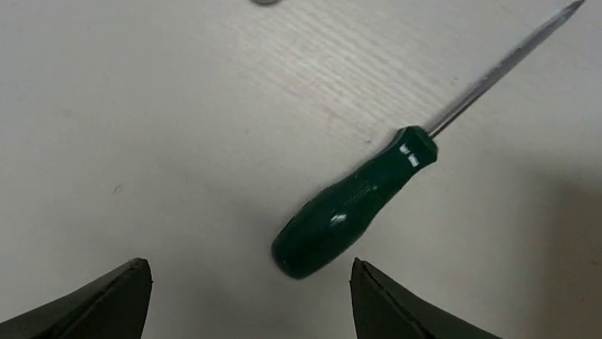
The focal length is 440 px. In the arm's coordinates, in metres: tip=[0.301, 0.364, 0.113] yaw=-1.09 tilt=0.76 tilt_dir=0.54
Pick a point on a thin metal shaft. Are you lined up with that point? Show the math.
Thin metal shaft: at (542, 34)
Going straight down, the gripper lands at: (265, 231)
Offset right in the image ≈ 0.138 m
Offset up in the image ≈ 0.104 m
Image right, in the arm's axes = (cos(yaw), sin(yaw)) = (cos(-1.09), sin(-1.09)) = (0.462, -0.887)
Image up, in the arm's axes = (-sin(yaw), cos(yaw)) = (0.887, 0.462)
Move = offset right × image right + offset up × image up = 0.138 × (0.462, -0.887) + 0.104 × (0.887, 0.462) = (0.156, -0.074) m
Target = tip + move = (0.301, 0.364) + (0.156, -0.074) = (0.457, 0.290) m
Distance to move = √(0.156² + (-0.074)²) = 0.173 m
Lined up (within 0.02 m)? 0.173 ≥ 0.02, so no
